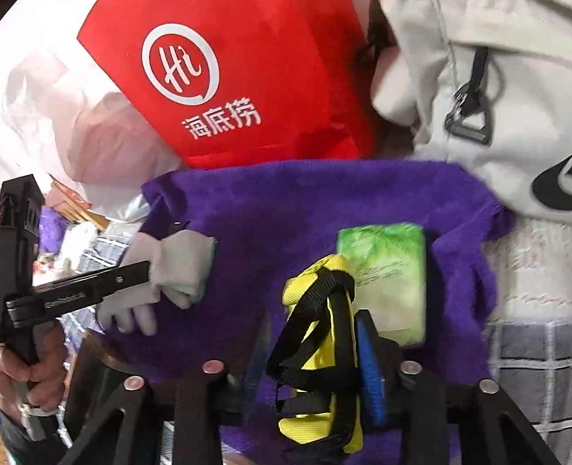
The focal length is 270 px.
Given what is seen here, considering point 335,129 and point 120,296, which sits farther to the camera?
point 120,296

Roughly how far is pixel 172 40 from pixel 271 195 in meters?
0.167

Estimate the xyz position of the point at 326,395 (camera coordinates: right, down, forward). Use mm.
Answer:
(15, 65, 92)

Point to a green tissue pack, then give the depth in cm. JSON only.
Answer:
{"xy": [385, 274], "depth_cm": 13.9}

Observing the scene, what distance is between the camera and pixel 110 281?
0.179 meters

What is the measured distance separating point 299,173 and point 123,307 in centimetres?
20.8

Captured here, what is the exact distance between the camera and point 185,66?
177 mm

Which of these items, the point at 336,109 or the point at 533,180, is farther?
the point at 336,109

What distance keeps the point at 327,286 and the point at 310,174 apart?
129 mm

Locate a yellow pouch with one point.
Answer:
[328, 344]

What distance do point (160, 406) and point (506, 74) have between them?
21.6cm

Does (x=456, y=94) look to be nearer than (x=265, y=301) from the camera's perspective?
Yes

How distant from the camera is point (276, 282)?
0.669 ft

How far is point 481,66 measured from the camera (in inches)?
3.94

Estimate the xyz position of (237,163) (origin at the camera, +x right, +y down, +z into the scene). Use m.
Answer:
(-0.051, -0.071, 0.270)

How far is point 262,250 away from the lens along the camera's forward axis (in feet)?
0.754

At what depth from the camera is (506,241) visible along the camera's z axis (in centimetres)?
14.3

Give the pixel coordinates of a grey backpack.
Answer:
[524,83]

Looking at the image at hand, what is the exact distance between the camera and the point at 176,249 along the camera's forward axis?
0.777 ft

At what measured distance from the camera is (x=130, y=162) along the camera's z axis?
30.1 cm
